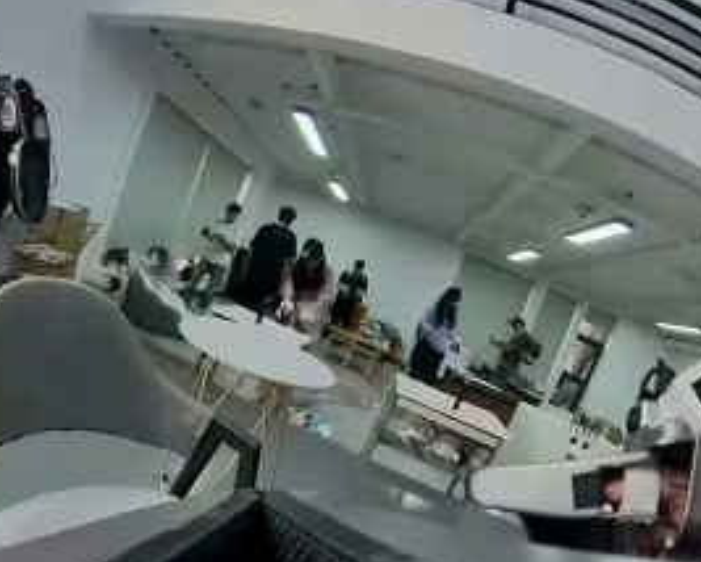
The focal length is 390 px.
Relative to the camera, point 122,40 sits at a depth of 2.924 metres.
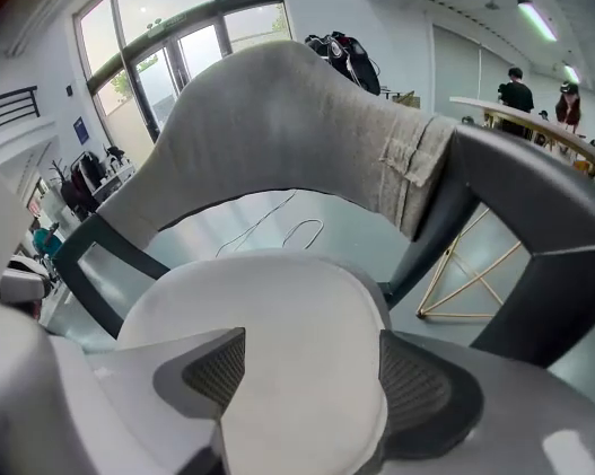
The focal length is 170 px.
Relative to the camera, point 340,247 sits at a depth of 0.857 metres.
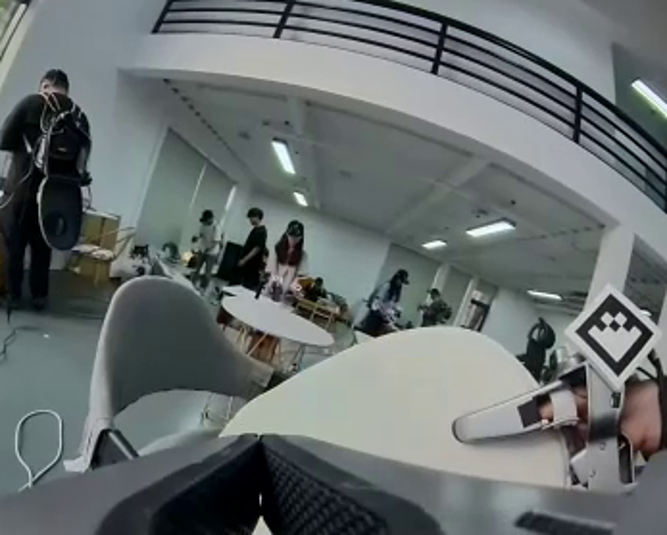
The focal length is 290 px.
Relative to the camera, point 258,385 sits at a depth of 0.679 metres.
